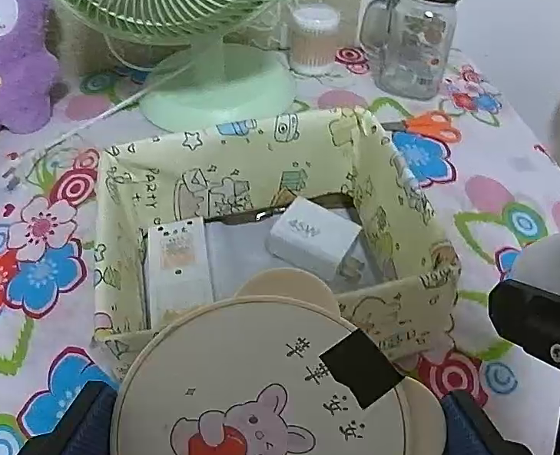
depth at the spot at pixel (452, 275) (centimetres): 24
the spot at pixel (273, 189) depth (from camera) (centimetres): 36
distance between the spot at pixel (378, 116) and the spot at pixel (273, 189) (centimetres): 20
